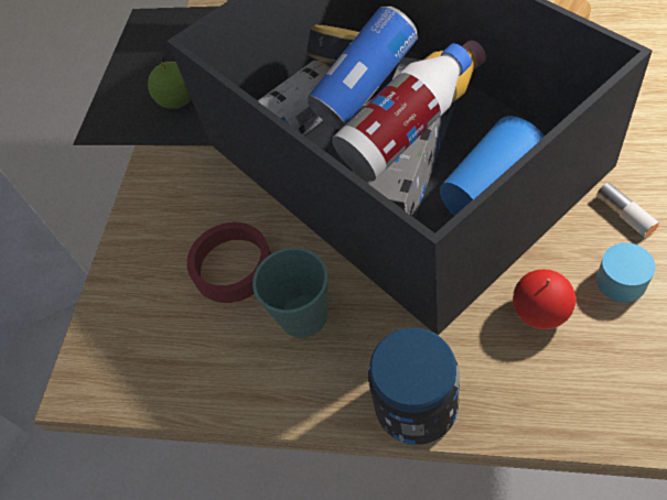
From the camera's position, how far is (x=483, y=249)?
0.646m

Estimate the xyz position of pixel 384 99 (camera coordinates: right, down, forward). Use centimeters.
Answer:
(4.9, -14.4, 65.4)

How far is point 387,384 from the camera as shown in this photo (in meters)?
0.581

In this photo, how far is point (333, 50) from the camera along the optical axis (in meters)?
0.776

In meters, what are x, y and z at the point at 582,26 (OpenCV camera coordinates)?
(0.250, -0.224, 0.684)

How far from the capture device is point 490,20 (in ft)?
2.560

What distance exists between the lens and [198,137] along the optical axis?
90.5 cm

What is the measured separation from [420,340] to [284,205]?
0.941 ft

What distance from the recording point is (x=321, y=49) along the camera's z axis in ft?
2.566

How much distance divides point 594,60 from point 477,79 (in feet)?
0.621

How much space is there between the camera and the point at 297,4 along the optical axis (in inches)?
33.29

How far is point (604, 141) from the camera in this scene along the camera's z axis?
0.707 metres

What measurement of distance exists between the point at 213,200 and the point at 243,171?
5.4 cm

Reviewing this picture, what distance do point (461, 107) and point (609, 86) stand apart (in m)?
0.256

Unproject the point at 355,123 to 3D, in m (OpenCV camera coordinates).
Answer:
(0.021, -0.120, 0.649)

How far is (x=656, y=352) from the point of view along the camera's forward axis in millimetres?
662
